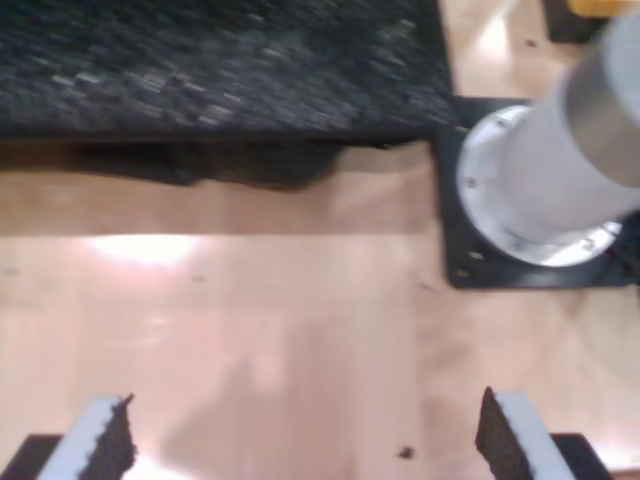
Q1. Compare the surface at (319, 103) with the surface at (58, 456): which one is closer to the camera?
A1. The surface at (58, 456)

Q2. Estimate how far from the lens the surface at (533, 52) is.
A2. 0.483 meters

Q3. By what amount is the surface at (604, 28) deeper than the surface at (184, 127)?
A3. 0.156 meters

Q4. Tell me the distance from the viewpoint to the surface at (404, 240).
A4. 0.420 meters

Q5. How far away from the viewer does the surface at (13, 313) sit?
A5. 0.368 meters

